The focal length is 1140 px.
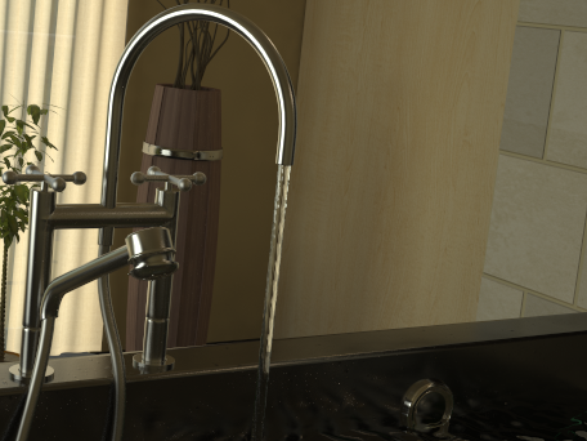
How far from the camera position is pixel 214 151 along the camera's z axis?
3.05 metres

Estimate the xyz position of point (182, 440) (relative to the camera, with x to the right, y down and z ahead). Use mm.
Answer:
(-142, 280, 1459)

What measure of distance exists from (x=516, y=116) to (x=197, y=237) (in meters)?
0.91

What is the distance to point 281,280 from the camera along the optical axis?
420 centimetres

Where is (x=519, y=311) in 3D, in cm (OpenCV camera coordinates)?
(54, 22, 274)

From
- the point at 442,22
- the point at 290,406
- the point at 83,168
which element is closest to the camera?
the point at 290,406

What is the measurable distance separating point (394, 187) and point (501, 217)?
0.88 m

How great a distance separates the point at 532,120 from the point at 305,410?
135 centimetres

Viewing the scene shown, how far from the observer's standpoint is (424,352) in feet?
5.45

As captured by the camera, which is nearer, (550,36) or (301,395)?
(301,395)

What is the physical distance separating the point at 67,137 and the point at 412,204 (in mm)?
1110

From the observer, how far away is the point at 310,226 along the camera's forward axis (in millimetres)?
4038

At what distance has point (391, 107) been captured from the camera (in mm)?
3649

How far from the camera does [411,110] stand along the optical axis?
11.7 ft

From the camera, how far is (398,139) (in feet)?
11.9

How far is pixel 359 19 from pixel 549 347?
216 cm

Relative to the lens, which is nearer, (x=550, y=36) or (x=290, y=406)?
(x=290, y=406)

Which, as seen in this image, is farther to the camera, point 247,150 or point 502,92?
point 247,150

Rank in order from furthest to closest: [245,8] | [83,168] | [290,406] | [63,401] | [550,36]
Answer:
[245,8] > [83,168] > [550,36] > [290,406] > [63,401]

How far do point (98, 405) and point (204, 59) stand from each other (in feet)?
5.97

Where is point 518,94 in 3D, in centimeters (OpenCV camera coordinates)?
(54, -30, 273)

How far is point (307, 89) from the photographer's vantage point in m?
4.04

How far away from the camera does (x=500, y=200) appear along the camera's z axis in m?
2.79
